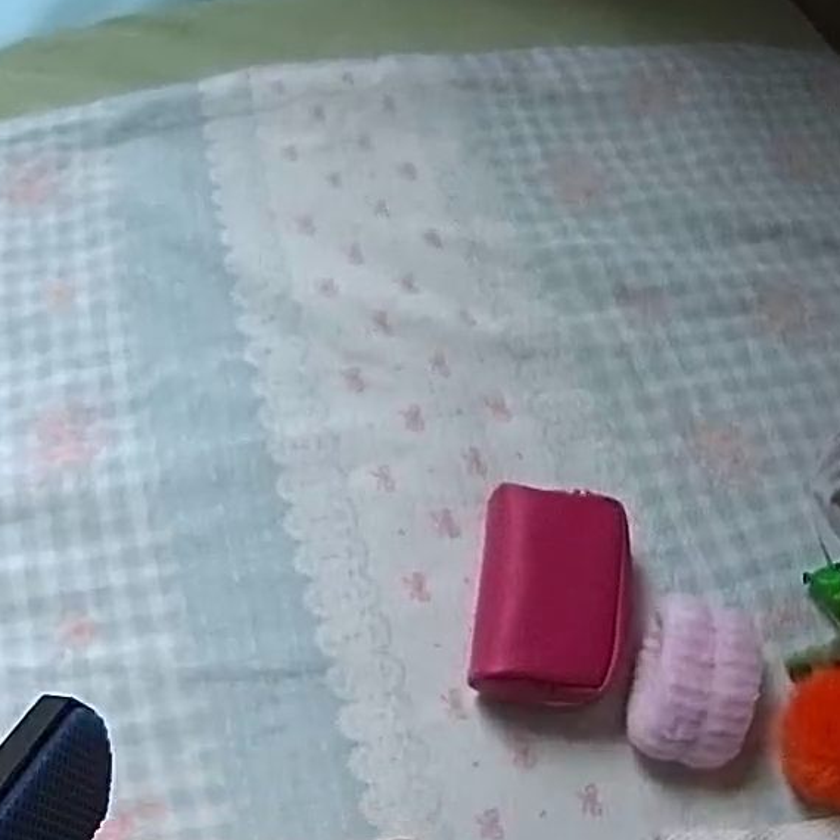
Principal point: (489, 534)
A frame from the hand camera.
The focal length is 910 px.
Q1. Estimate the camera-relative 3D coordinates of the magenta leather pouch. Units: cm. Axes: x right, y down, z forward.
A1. [2.7, 5.6, 42.2]

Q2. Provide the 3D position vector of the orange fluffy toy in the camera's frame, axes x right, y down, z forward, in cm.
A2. [15.4, 12.2, 38.4]

